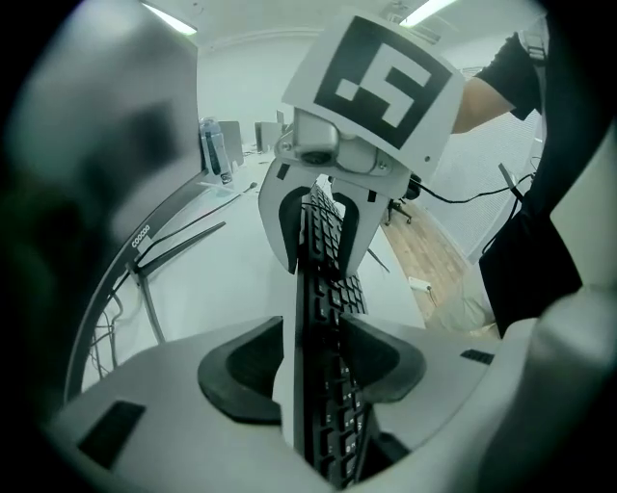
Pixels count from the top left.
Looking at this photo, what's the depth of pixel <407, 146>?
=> Somewhere near 6.2 cm.
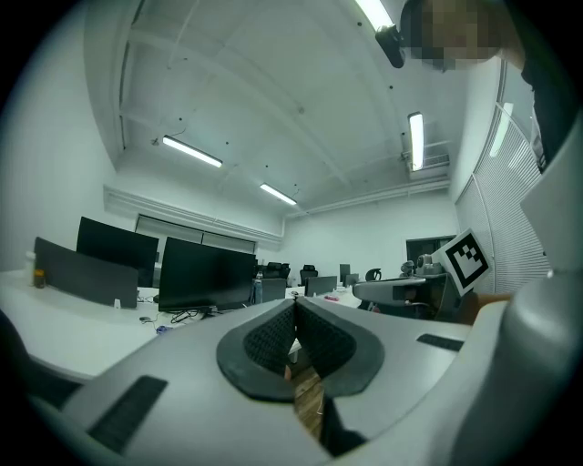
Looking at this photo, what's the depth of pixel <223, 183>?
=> Somewhere near 356.3 cm.
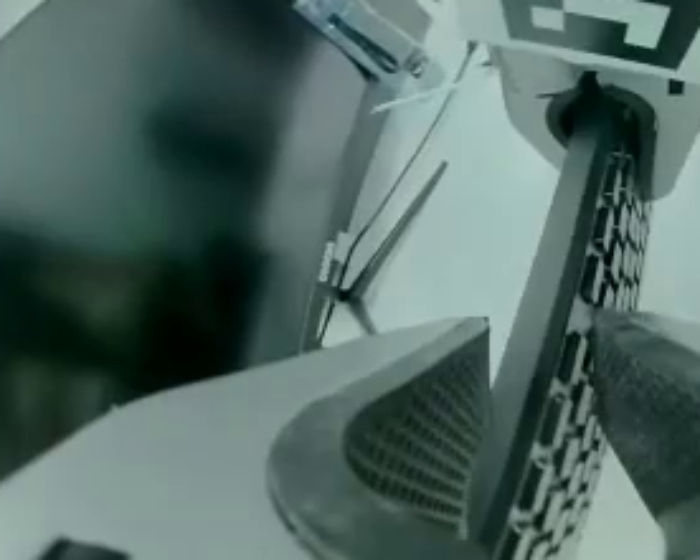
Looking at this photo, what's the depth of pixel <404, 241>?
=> Somewhere near 52.6 cm.
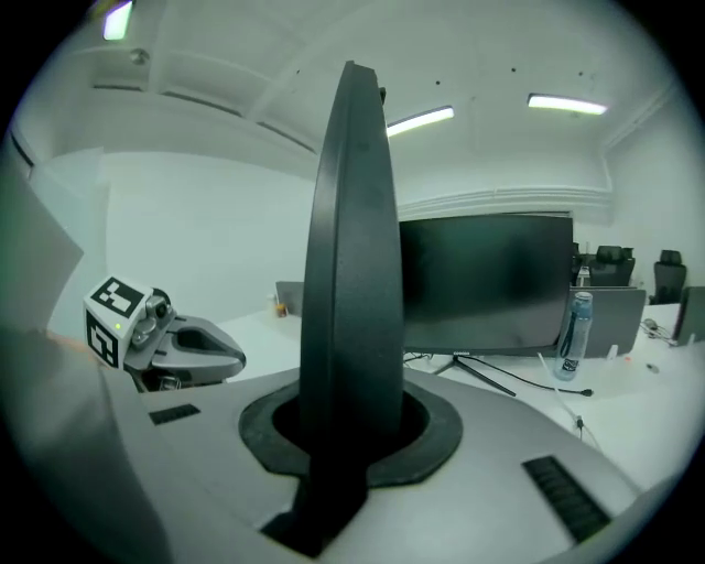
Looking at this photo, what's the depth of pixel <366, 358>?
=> Somewhere near 6.2 cm.
